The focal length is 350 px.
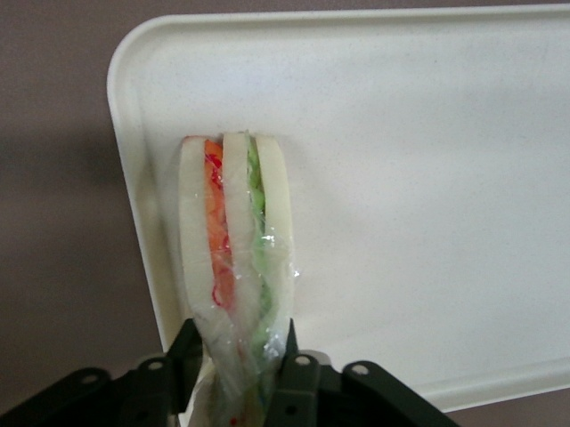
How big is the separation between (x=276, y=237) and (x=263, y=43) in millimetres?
100

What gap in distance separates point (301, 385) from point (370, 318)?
5.55 inches

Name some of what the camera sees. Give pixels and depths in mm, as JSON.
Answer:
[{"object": "sandwich", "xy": [236, 267], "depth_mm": 129}, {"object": "tray", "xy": [427, 178], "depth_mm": 207}]

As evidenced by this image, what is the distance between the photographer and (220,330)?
0.123m

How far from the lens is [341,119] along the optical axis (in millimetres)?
187

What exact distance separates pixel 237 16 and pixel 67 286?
17.0 centimetres

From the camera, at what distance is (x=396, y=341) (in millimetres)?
241

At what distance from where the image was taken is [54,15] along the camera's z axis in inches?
6.07

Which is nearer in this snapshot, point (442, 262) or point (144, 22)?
point (144, 22)

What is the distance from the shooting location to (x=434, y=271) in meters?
0.228

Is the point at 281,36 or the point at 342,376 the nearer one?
the point at 342,376

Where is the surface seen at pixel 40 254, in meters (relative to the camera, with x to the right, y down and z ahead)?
(-0.133, 0.020, 0.185)

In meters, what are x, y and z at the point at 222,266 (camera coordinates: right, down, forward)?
(-0.025, 0.018, 0.130)

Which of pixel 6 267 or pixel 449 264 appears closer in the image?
pixel 6 267

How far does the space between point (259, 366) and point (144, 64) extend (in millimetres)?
144

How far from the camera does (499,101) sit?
0.200 meters

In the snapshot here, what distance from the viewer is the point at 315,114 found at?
0.604 ft

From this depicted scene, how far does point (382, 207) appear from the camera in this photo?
0.679 ft
